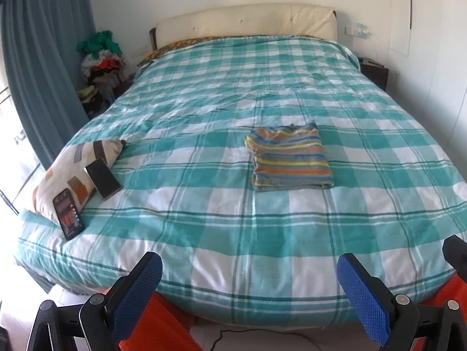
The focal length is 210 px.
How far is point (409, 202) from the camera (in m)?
0.401
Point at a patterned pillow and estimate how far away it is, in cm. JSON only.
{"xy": [70, 168], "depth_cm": 54.0}
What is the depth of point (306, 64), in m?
1.206
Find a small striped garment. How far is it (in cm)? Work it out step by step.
Pixel: (289, 156)
Opposite edges: (253, 162), (325, 154)
Size in pixels = √((325 − 253)² + (162 − 154)²) = 72 px
Physical size ≈ 18.7 cm
Distance = focal length × physical size ÷ size in pixels = 210 × 18.7 ÷ 72 = 54.5 cm
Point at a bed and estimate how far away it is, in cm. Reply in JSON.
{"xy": [217, 240], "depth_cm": 39.8}
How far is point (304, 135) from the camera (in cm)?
58.5
